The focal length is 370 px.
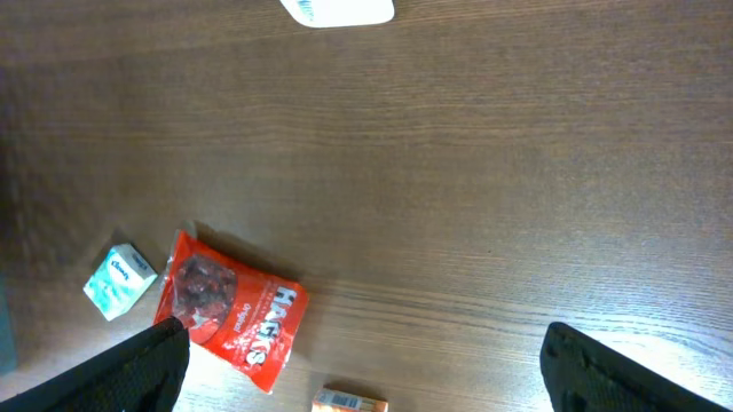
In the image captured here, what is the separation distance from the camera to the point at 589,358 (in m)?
0.076

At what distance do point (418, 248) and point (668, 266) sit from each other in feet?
0.656

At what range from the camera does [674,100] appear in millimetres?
279

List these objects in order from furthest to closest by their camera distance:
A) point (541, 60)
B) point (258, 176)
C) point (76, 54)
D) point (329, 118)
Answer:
1. point (76, 54)
2. point (258, 176)
3. point (329, 118)
4. point (541, 60)

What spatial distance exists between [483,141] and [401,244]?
0.387 feet

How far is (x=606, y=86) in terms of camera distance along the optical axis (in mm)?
289

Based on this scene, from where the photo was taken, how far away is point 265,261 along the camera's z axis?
1.277ft

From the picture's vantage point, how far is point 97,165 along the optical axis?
430mm

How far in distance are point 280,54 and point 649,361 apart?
424 mm

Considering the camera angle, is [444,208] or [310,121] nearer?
[444,208]

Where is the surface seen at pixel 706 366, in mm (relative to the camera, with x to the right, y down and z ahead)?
(277, 131, 298)

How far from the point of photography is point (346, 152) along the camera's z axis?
350mm

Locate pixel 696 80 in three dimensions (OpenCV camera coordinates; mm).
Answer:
(248, -93, 274)

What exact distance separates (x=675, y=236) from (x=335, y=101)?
30.4 centimetres

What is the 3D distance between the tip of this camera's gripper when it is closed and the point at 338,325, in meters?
0.297

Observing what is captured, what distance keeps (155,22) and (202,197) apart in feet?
0.620

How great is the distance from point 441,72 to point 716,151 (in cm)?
21.5

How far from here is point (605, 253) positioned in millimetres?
305

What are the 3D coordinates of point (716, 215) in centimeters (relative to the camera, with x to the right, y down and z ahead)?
(27.1, 0.8, 28.2)

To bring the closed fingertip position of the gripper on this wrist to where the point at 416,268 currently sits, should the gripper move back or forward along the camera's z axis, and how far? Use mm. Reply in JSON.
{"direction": "forward", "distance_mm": 254}

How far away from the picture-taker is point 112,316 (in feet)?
1.396

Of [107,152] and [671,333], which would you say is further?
[107,152]

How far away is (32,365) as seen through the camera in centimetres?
50.5

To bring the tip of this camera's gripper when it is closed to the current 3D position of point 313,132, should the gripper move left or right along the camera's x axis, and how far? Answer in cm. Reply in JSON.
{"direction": "left", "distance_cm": 4.8}

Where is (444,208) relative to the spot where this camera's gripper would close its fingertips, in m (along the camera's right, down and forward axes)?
(0.074, -0.031, 0.239)

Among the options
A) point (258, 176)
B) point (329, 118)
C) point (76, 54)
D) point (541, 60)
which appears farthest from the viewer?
point (76, 54)

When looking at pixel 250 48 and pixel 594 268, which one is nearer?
pixel 594 268
